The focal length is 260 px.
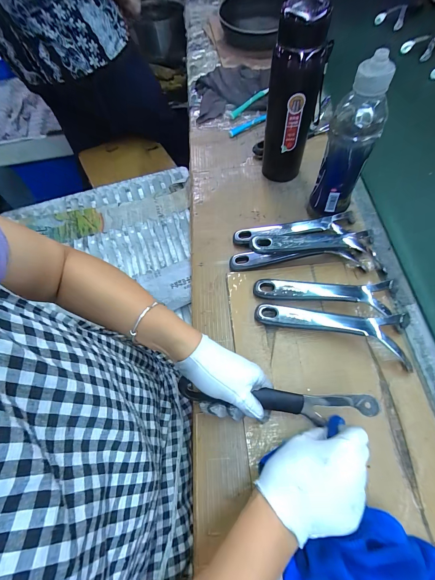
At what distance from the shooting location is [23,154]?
121.2cm

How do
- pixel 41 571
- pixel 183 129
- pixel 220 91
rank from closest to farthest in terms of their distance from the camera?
pixel 41 571, pixel 220 91, pixel 183 129

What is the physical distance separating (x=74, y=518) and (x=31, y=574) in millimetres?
34

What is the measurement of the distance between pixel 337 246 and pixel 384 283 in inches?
3.54

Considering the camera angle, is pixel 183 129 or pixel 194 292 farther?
pixel 183 129

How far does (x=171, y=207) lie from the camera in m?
0.771

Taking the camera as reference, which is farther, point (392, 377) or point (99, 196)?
point (99, 196)

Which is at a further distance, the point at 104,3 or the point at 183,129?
the point at 183,129

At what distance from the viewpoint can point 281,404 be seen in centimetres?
31.5

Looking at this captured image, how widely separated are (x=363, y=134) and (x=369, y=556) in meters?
0.478

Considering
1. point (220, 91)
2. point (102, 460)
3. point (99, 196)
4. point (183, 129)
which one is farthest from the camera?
point (183, 129)

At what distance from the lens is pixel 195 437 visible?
330 millimetres

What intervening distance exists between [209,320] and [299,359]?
0.146 metres

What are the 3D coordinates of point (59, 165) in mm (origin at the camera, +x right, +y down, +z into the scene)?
(-705, -555, 1225)

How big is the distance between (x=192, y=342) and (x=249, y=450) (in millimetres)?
159

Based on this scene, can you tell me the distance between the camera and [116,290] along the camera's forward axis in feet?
1.054

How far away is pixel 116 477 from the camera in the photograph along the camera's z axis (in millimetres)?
208

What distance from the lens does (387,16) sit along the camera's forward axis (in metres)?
0.893

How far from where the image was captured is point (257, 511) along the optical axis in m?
0.230

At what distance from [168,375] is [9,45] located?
971 millimetres

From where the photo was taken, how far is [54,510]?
0.143m

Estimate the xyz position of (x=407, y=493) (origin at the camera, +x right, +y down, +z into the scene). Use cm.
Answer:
(21.7, 23.3, 27.9)

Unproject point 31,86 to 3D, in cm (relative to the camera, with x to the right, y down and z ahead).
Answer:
(-56.8, -61.9, 85.0)
